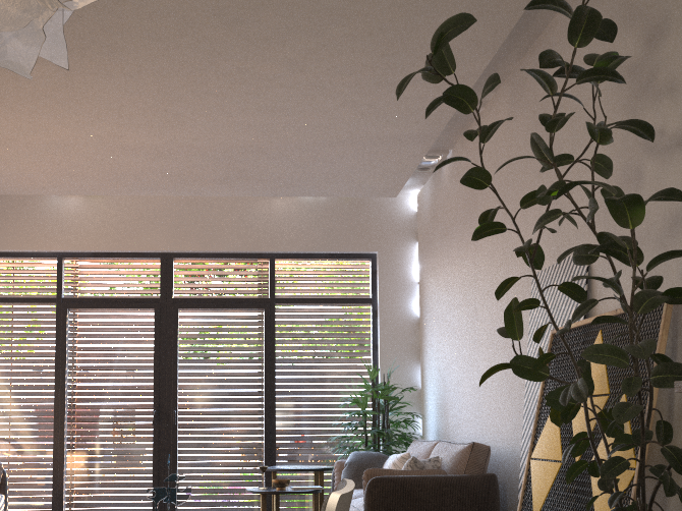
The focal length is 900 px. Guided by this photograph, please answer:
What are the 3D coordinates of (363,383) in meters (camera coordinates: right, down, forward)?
(0.25, 1.38, 9.72)

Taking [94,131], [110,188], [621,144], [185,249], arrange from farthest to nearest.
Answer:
[185,249], [110,188], [94,131], [621,144]

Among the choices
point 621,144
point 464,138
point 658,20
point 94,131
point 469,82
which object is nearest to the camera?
point 658,20

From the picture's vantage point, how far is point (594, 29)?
3.74 metres

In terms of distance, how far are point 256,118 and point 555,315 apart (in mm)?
2892

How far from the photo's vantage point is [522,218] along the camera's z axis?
20.8ft

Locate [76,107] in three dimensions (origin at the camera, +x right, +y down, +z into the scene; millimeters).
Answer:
(-1985, -1112, 6769)

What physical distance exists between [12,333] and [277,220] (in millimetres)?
3085

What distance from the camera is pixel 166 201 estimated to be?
31.7ft

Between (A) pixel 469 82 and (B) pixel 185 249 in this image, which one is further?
(B) pixel 185 249

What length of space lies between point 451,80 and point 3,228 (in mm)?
5322

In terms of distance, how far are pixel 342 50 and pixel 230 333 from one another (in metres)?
4.47

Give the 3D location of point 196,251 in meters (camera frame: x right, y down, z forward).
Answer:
(-1.55, -0.04, 9.67)

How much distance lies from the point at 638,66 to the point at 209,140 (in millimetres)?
3947

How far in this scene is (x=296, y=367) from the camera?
9670mm

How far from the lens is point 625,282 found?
4.68 m

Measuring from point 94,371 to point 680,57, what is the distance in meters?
6.97

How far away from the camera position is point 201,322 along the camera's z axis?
964 centimetres

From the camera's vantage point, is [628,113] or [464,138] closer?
[628,113]

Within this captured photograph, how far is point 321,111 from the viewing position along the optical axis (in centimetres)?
701

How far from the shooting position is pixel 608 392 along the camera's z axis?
445cm

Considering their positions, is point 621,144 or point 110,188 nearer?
point 621,144

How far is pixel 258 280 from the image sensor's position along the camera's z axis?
9799 millimetres
